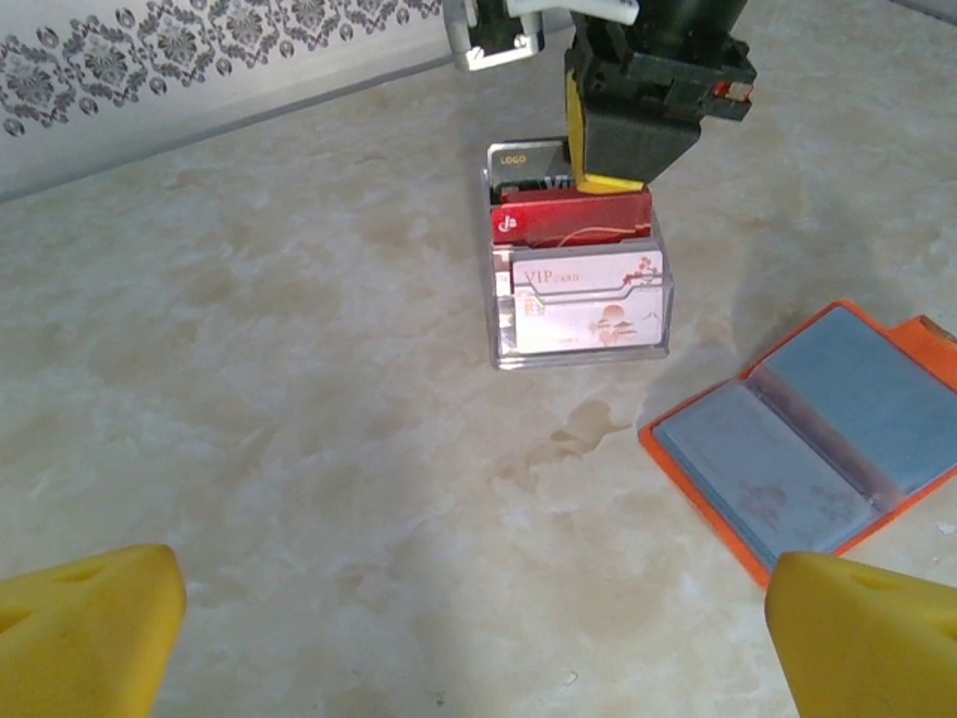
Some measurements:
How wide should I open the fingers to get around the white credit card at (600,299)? about 5.4 cm
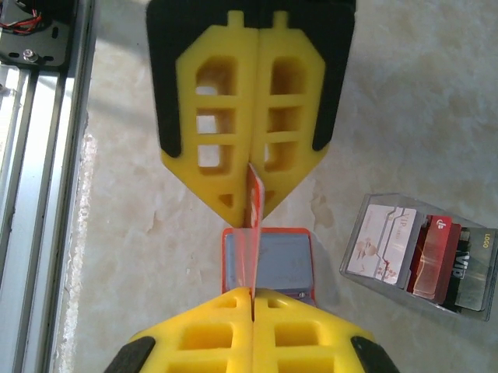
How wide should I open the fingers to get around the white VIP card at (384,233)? about 5.4 cm
